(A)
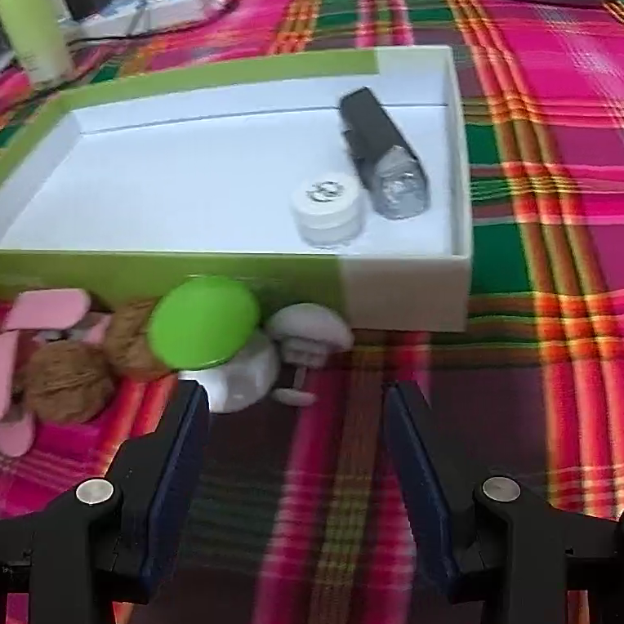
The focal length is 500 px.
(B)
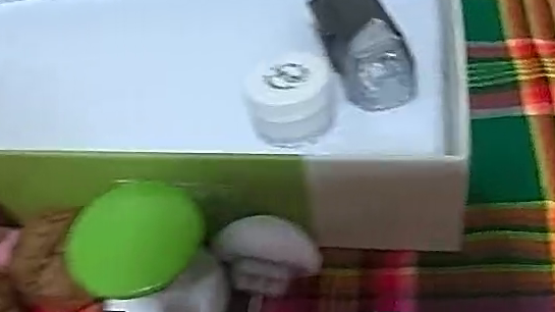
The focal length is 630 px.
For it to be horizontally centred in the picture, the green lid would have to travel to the right.
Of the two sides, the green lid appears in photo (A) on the left.
